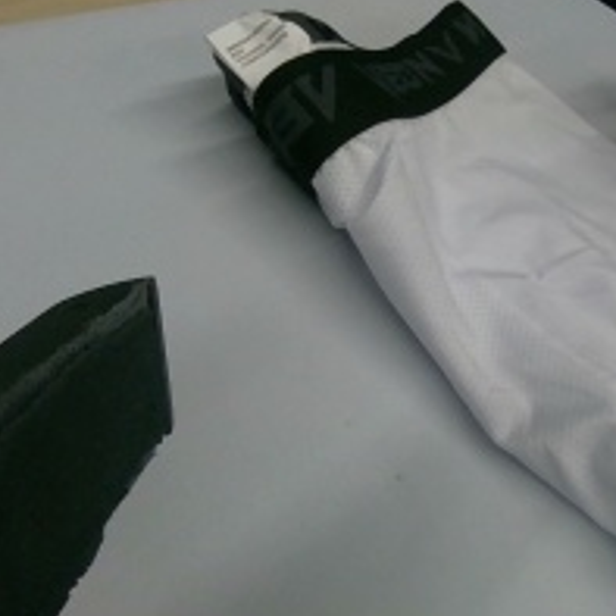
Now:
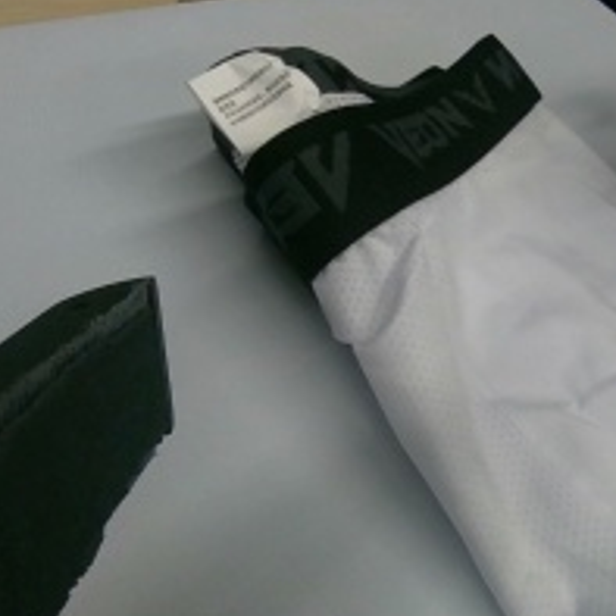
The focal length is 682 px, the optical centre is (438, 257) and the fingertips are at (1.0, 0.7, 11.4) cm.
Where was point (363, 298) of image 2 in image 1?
[352, 187]
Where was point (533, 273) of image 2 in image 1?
[500, 185]
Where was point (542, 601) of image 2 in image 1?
[504, 405]
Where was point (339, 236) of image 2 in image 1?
[329, 140]
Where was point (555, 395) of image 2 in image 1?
[517, 268]
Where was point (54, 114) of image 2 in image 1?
[99, 79]
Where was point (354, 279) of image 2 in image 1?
[344, 173]
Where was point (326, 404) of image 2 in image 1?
[327, 284]
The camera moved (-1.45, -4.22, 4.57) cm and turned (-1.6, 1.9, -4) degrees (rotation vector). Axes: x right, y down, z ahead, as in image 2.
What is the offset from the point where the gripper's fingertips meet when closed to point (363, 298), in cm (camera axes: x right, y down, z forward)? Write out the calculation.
In image 1: (352, 187)
Lens distortion: small
Corrected for the turn = (352, 187) rotated by (1.6, -1.9, 4) degrees = (334, 161)
Disparity in y = 161 - 298 = -137 px
Pixels from centre = 161 - 257 = -96 px
Depth = (focal length * move down - pixels from centre * move ahead) / disparity = (682 * (-4.22) - (-96) * 4.57) / (-137) = (-2878.04 - (-438.72)) / (-137) = -2439.32 / (-137) = 17.8 cm
Right of the camera = (x - centre x) * depth / focal length = (363 - 438) * 17.8 / 682 = -2.0 cm
Down from the camera = (y - centre y) * depth / focal length = (298 - 257) * 17.8 / 682 = 1.1 cm
From the fingertips = (right, down, depth) - fingertips = (-2.0, 1.1, 17.8) - (1.0, 0.7, 11.4) = (-3.0, 0.4, 6.4) cm
Between the fingers? no
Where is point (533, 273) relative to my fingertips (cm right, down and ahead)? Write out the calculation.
In image 1: (500, 185)
Lens distortion: small
Corrected for the turn = (500, 185) rotated by (1.6, -1.9, 4) degrees = (483, 170)
Disparity in y = 170 - 273 = -103 px
Pixels from centre = 170 - 257 = -87 px
Depth = (focal length * move down - pixels from centre * move ahead) / disparity = (682 * (-4.22) - (-87) * 4.57) / (-103) = (-2878.04 - (-397.59)) / (-103) = -2480.45 / (-103) = 24.1 cm
Right of the camera = (x - centre x) * depth / focal length = (533 - 438) * 24.1 / 682 = 3.4 cm
Down from the camera = (y - centre y) * depth / focal length = (273 - 257) * 24.1 / 682 = 0.6 cm
From the fingertips = (right, down, depth) - fingertips = (3.4, 0.6, 24.1) - (1.0, 0.7, 11.4) = (2.4, -0.1, 12.7) cm
Between the fingers? no
